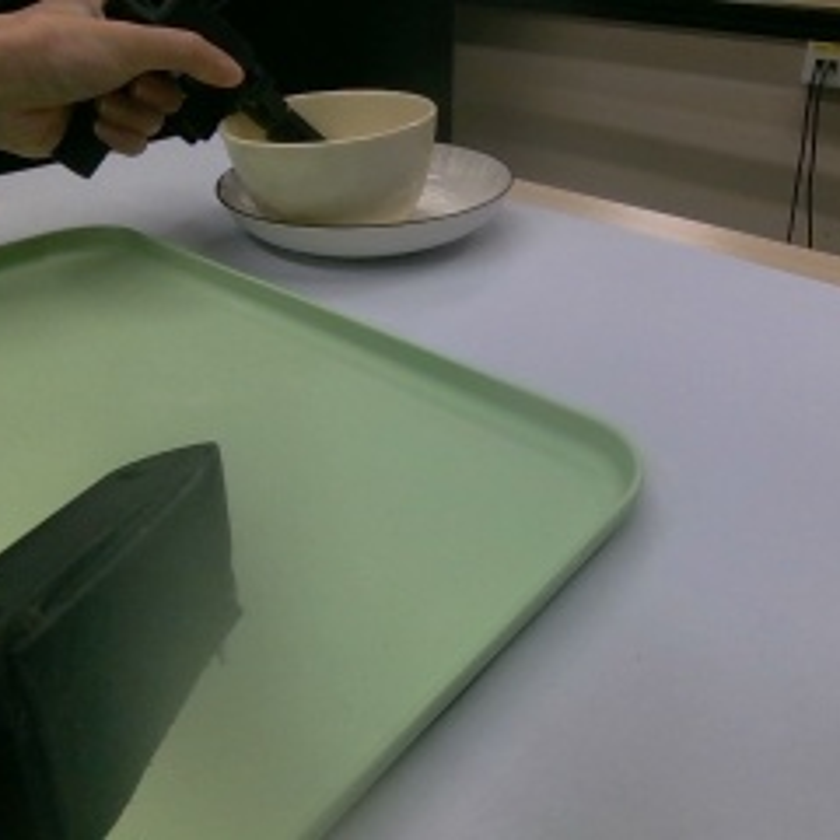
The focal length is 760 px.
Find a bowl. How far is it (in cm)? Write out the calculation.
Location: (348, 180)
Edges: (229, 157), (428, 157)
Apparent size = 428 - 229 = 199 px
Real size ≈ 11.1 cm
Distance = focal length · real size / apparent size = 760 · 11.1 / 199 = 42.4 cm
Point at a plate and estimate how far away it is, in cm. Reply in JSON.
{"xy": [470, 183], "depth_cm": 49.0}
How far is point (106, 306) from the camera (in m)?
0.370
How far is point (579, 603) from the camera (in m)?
0.223
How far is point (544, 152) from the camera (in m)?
1.774
